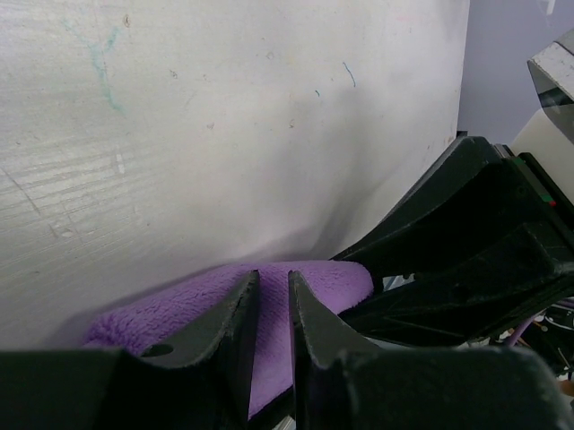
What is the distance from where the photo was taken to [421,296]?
0.553ft

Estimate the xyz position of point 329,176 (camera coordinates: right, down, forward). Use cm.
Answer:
(2.4, -2.7, 22.8)

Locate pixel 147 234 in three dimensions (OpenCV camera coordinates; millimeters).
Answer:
(-50, 6, 120)

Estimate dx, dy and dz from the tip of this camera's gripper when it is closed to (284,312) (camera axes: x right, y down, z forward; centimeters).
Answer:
(0.5, 1.7, 0.5)

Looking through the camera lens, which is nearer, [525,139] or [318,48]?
[525,139]

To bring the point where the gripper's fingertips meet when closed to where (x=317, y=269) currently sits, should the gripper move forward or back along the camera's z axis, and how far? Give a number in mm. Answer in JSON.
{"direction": "forward", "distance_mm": 28}

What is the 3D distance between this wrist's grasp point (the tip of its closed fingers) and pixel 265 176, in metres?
0.050

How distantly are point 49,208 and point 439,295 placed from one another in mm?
156

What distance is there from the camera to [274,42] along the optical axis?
0.525 feet

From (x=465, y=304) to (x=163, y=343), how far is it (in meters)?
0.133

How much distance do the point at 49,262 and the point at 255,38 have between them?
0.380 ft

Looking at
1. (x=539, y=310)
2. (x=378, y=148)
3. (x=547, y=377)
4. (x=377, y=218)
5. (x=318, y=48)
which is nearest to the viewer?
(x=547, y=377)

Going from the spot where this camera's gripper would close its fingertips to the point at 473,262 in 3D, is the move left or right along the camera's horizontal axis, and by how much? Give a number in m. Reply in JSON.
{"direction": "right", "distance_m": 0.089}

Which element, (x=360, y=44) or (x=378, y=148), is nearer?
(x=360, y=44)

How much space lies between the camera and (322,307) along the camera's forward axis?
101 millimetres

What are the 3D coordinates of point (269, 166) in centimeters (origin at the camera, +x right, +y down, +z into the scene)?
(-1.1, -2.5, 17.2)

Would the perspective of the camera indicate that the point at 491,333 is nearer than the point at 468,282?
No

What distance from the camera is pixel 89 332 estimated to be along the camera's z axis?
0.107m

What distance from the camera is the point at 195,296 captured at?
0.415ft

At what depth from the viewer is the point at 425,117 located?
0.414 meters

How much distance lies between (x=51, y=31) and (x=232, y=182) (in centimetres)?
8.0

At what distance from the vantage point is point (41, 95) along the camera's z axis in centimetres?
8.7

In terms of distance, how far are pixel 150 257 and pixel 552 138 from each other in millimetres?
178

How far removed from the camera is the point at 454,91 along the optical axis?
0.531 metres

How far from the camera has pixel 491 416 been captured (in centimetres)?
3.0

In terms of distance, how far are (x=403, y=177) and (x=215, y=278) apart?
285 millimetres

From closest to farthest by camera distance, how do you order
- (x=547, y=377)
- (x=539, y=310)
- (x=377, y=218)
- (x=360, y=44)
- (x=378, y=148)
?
(x=547, y=377)
(x=539, y=310)
(x=360, y=44)
(x=378, y=148)
(x=377, y=218)
